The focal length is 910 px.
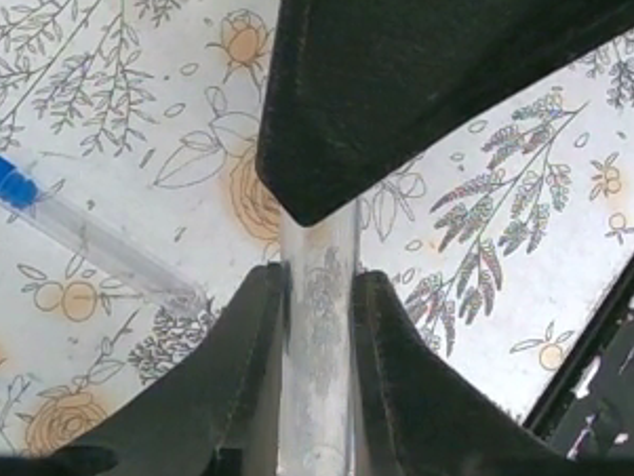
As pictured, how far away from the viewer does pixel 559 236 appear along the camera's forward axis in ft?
1.009

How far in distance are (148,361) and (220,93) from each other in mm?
93

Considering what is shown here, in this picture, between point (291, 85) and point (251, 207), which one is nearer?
point (291, 85)

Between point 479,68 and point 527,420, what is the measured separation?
0.203 metres

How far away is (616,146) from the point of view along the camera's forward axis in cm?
31.3

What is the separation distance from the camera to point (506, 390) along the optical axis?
0.299 m

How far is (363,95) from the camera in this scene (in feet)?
0.397

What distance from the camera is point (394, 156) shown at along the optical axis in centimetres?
12.5

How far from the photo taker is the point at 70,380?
0.295 metres

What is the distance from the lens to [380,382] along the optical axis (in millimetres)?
95

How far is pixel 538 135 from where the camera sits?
0.313 meters

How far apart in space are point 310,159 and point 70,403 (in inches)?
7.74

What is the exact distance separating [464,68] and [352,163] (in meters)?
0.020

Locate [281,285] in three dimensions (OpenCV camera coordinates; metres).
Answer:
(-0.005, 0.007, 0.133)

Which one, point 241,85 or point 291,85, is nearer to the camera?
point 291,85

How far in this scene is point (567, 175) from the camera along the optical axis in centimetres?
31.1

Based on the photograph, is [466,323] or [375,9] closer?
[375,9]

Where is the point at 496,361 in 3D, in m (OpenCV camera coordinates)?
(0.059, 0.040, 0.301)

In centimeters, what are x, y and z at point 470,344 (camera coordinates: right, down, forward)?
(5.1, 3.5, 30.1)

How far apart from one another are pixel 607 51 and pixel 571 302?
9.1 centimetres

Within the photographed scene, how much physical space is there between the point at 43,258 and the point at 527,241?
16.2 cm
